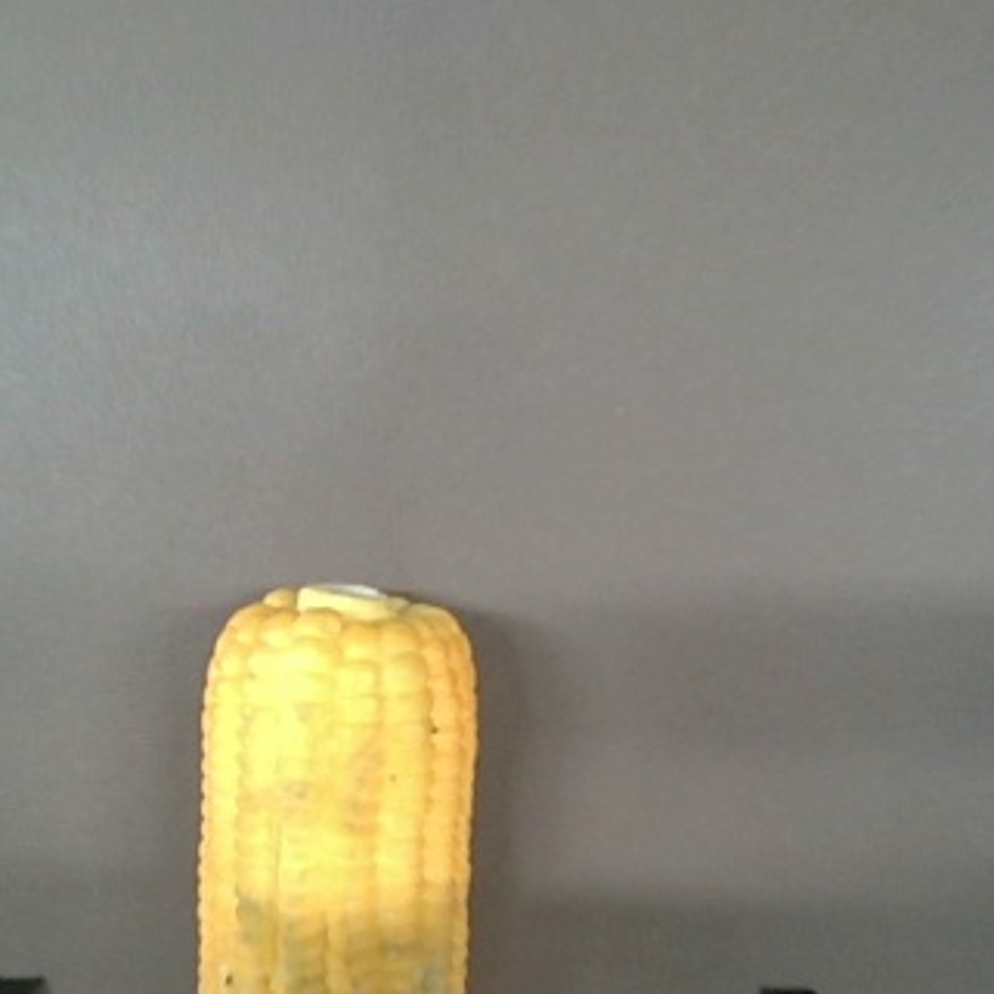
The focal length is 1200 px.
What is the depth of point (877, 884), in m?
0.247
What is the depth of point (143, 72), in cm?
23.5
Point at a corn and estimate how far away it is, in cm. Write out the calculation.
Pixel: (339, 698)
Opposite edges: (199, 949), (465, 959)
Size in pixels = √((465 − 199)² + (959 − 949)²) = 266 px
Real size ≈ 4.8 cm
Depth = focal length × real size ÷ size in pixels = 1200 × 4.8 ÷ 266 = 21.7 cm
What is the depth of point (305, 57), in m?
0.233
